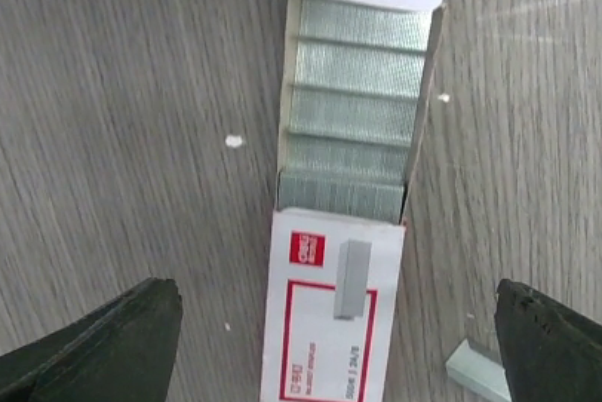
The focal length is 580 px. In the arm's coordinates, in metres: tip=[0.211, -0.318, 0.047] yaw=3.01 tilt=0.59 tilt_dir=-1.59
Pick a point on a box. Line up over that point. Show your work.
Box: at (364, 27)
Going straight down, the gripper lands at: (342, 263)
Error right in the image ≈ 0.004 m
Error up in the image ≈ 0.065 m
Image right, in the arm's axes = (cos(yaw), sin(yaw)) = (cos(3.01), sin(3.01)) = (-0.991, 0.131)
Image up, in the arm's axes = (-sin(yaw), cos(yaw)) = (-0.131, -0.991)
Move = error right × image right + error up × image up = 0.004 × (-0.991, 0.131) + 0.065 × (-0.131, -0.991) = (-0.012, -0.064) m
Target = tip + move = (0.211, -0.318) + (-0.012, -0.064) = (0.199, -0.382) m
Length of the move = √((-0.012)² + (-0.064)²) = 0.065 m
Lined up already (within 0.02 m)? 0.065 ≥ 0.02, so no
